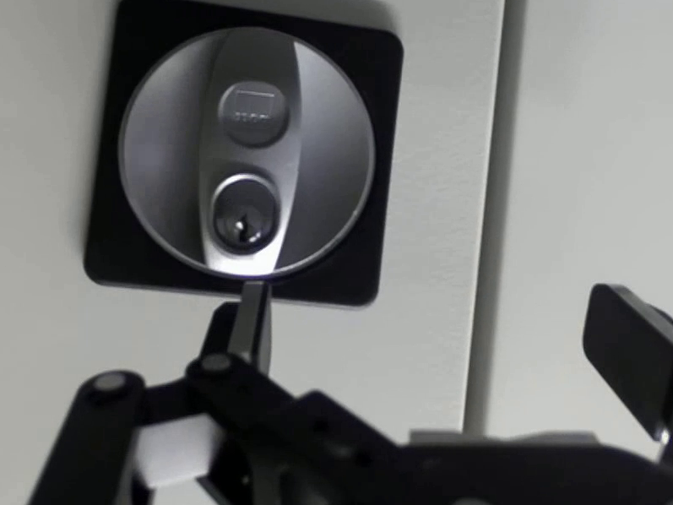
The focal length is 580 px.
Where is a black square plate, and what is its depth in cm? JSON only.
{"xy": [114, 254], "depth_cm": 16.7}
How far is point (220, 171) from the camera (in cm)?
15.9
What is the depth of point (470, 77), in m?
0.186
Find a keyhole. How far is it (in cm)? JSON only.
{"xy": [244, 224], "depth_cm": 16.3}
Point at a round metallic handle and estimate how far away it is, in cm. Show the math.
Location: (248, 149)
Opposite edges: (118, 161), (374, 146)
Size in the image = sqrt((374 - 118)**2 + (161 - 146)**2) = 256 px
Physical size ~ 7.6 cm
Depth = focal length * physical size / size in the image = 580 * 7.6 / 256 = 17.2 cm
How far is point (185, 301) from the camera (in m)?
0.172
